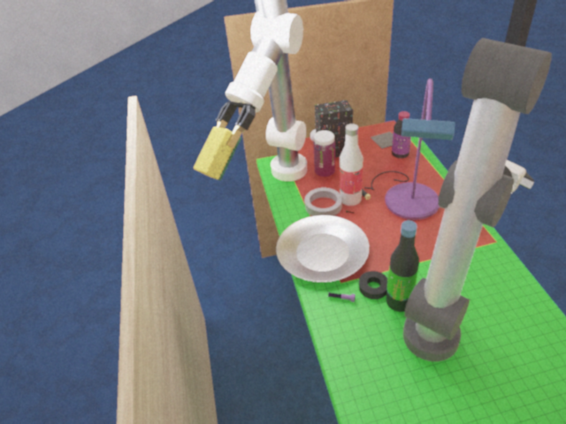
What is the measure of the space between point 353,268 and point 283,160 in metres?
0.425

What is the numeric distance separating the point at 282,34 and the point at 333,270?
542 mm

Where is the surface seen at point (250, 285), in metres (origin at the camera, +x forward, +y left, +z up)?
(2.087, 0.137, -0.316)

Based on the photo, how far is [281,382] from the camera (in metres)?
1.735

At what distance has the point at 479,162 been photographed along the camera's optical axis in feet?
2.369

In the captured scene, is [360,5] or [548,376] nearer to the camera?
[548,376]

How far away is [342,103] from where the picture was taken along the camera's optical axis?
1428 mm

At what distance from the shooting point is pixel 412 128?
841 mm

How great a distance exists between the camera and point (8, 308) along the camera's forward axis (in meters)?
2.105

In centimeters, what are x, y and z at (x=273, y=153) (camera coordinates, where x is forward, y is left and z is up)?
(185.5, 3.4, 22.4)

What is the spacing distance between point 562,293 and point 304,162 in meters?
1.275

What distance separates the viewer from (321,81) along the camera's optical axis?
1.705 metres

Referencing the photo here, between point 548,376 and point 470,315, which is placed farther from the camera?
point 470,315

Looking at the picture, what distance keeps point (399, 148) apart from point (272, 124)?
1.297 feet

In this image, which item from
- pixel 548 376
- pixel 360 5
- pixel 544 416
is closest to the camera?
pixel 544 416

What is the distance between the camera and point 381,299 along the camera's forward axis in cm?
107.5

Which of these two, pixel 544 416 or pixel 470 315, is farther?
pixel 470 315

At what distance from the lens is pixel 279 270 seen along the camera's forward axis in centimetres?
213.8

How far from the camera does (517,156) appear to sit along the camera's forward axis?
8.624 ft

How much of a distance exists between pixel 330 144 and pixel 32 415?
138.7 cm

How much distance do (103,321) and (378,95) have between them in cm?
141.0

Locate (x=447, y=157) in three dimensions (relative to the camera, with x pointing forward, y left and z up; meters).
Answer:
(2.671, -0.922, 0.306)

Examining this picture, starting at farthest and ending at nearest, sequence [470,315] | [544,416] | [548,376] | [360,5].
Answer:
[360,5] → [470,315] → [548,376] → [544,416]
